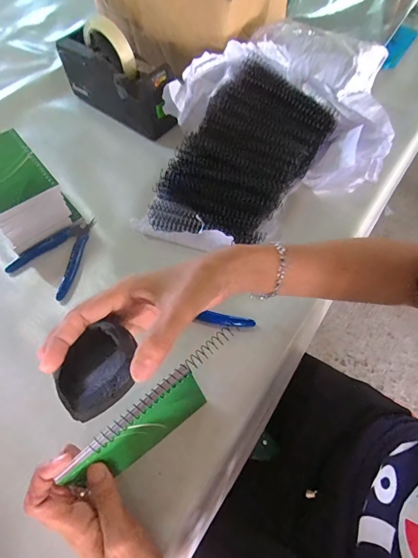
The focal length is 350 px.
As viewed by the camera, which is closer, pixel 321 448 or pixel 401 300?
pixel 401 300

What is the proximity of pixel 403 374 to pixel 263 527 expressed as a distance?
91.6cm

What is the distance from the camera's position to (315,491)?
1.384 ft

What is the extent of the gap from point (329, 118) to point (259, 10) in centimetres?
21.4

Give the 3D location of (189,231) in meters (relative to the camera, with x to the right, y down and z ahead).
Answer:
(-0.026, -0.062, 0.458)

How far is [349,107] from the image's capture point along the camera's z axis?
0.476 meters

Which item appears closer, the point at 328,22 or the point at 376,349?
the point at 328,22

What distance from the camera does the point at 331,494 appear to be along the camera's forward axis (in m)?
0.417

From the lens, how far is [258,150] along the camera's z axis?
1.552 feet

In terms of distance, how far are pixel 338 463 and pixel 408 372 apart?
2.801 feet

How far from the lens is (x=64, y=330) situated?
0.255 m

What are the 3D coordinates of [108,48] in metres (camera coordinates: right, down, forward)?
(-0.147, -0.336, 0.509)

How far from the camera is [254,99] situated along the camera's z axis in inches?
19.19

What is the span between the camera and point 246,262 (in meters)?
0.305

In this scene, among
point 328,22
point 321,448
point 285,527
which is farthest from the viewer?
point 328,22

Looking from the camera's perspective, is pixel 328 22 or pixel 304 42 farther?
pixel 328 22

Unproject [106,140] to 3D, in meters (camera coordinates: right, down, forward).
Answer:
(-0.161, -0.216, 0.546)

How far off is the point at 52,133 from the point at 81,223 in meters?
0.189

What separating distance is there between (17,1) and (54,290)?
0.748m

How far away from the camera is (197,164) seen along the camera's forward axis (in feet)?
1.566

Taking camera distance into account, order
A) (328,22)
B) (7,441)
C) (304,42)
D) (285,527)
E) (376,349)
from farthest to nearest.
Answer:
(376,349)
(328,22)
(304,42)
(285,527)
(7,441)

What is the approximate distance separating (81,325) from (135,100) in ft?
1.265

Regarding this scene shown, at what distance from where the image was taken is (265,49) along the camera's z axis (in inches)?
19.00
